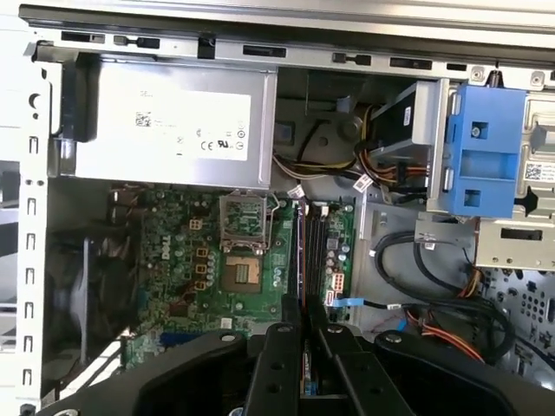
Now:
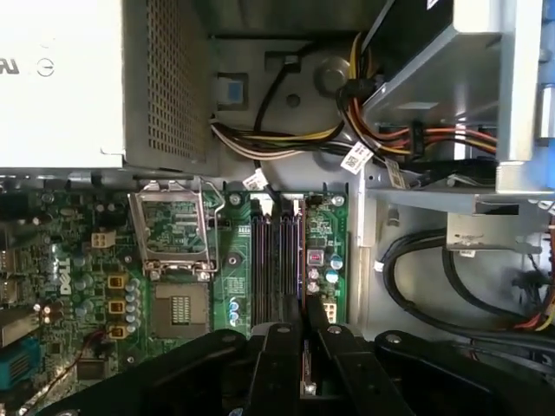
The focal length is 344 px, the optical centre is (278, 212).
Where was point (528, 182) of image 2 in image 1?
[440, 207]
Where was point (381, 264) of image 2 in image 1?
[374, 252]
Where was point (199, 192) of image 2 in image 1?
[264, 198]
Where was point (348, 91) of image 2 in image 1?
[361, 146]
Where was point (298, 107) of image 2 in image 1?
[326, 146]
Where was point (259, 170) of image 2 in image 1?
[300, 185]
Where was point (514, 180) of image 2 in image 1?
[433, 206]
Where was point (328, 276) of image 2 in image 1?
[339, 256]
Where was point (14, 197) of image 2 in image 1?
[142, 193]
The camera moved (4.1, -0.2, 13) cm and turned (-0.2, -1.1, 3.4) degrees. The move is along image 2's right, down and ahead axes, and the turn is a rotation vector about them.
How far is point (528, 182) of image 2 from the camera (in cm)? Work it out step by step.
Same point in image 1: (440, 207)
Lens distortion: small
Without the rotation = (440, 207) rotated by (0.2, 1.1, -3.4) degrees = (448, 196)
Disparity in x = 448 - 528 = -80 px
Pixels from centre = 448 - 278 = 170 px
Depth = (focal length × move right - pixels from centre × move ahead) / disparity = (344 × 4.1 - 170 × 13) / (-80) = (1410.4 - 2210) / (-80) = -799.6 / (-80) = 10.0 cm
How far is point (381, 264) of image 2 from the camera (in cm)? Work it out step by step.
Same point in image 1: (374, 252)
Lens distortion: small
Without the rotation = (374, 252) rotated by (0.2, 1.1, -3.4) degrees = (383, 245)
Disparity in y = 245 - 264 = -19 px
Pixels from centre = 245 - 212 = 33 px
Depth = (focal length × move down - pixels from centre × move ahead) / disparity = (344 × (-0.2) - 33 × 13) / (-19) = (-68.8 - 429) / (-19) = -497.8 / (-19) = 26.2 cm
